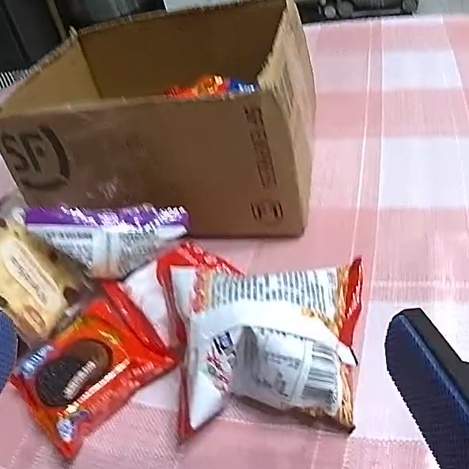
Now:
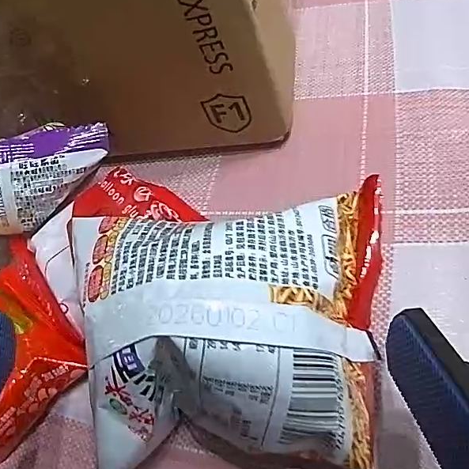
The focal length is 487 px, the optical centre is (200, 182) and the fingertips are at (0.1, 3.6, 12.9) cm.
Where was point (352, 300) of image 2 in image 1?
[342, 328]
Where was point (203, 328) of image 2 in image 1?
[266, 323]
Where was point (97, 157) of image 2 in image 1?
[179, 232]
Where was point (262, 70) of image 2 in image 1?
[295, 188]
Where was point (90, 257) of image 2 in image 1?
[191, 289]
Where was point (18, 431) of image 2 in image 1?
[109, 409]
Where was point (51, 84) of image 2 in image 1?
[147, 177]
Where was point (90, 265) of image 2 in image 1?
[192, 293]
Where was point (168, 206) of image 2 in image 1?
[228, 267]
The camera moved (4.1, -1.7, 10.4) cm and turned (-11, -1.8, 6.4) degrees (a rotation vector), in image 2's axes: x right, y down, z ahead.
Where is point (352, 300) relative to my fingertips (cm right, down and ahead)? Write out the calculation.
Same point in image 1: (342, 328)
Lens distortion: noticeable, but triangulation still works here
With the camera's turn undone = (342, 328) rotated by (11, 1.8, -6.4) degrees = (363, 215)
Parallax in y = 215 - 300 = -85 px
Pixels from centre = 215 - 182 = 33 px
Depth = (focal length · move down - pixels from centre · move ahead) / parallax = (487 · (-1.7) - 33 · 10.4) / (-85) = (-827.9 - 343.2) / (-85) = -1171.1 / (-85) = 13.8 cm
Right of the camera ≈ 4.6 cm
Down from the camera ≈ 3.6 cm
Offset = (right, down, depth) - fingertips = (4.6, 3.6, 13.8) - (0.1, 3.6, 12.9) = (4.5, 0.0, 0.9) cm
Between the fingers? maybe
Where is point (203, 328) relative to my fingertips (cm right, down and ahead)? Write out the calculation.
Same point in image 1: (266, 323)
Lens distortion: small
With the camera's turn undone = (266, 323) rotated by (11, 1.8, -6.4) degrees = (289, 218)
Parallax in y = 218 - 328 = -110 px
Pixels from centre = 218 - 182 = 36 px
Depth = (focal length · move down - pixels from centre · move ahead) / parallax = (487 · (-1.7) - 36 · 10.4) / (-110) = (-827.9 - 374.4) / (-110) = -1202.3 / (-110) = 10.9 cm
Right of the camera = (x - centre x) · depth / focal length = (203 - 200) · 10.9 / 487 = 0.1 cm
Down from the camera = (y - centre y) · depth / focal length = (328 - 182) · 10.9 / 487 = 3.3 cm
Offset = (right, down, depth) - fingertips = (0.1, 3.3, 10.9) - (0.1, 3.6, 12.9) = (0.0, -0.3, -2.0) cm
Between the fingers? yes
